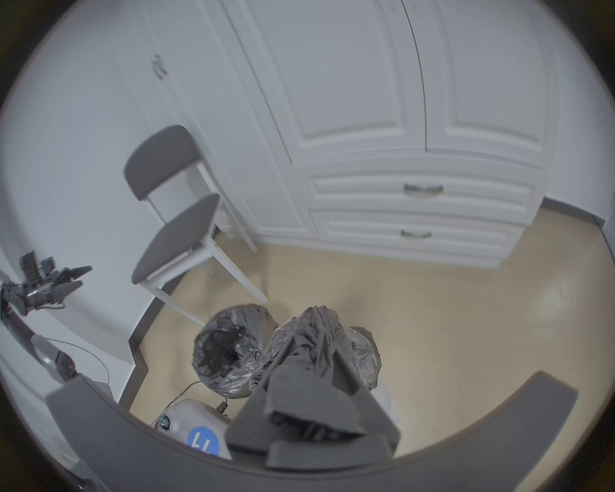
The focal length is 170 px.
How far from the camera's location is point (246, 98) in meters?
0.380

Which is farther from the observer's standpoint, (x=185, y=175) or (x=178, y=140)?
(x=185, y=175)

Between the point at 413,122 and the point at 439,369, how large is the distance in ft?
2.242

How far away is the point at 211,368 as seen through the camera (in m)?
0.346

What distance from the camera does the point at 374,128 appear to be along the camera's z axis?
342 mm

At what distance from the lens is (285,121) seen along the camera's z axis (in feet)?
1.343

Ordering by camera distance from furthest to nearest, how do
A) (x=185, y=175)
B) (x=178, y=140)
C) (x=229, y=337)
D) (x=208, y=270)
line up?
(x=208, y=270)
(x=185, y=175)
(x=178, y=140)
(x=229, y=337)

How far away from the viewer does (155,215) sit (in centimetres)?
62.9

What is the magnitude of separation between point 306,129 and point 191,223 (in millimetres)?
466

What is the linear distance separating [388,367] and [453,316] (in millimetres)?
290

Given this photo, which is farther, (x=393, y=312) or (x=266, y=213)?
(x=266, y=213)

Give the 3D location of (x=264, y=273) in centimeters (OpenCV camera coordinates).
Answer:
(-22.4, 14.0, 84.7)

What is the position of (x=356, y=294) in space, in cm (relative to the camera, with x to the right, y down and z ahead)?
(19.2, 18.8, 62.4)

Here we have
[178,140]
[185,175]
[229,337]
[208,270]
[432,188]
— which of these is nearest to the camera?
[432,188]

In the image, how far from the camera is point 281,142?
470 millimetres

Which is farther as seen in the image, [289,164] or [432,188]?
[289,164]

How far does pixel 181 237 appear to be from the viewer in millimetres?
430

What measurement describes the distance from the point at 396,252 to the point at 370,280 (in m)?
0.157

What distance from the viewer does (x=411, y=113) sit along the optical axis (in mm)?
276

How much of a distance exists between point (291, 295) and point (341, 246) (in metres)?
0.315

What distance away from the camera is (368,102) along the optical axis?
0.298 m

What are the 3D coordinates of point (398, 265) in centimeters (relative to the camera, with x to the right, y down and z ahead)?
(38.7, 7.9, 65.0)

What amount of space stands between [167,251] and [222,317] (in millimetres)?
261
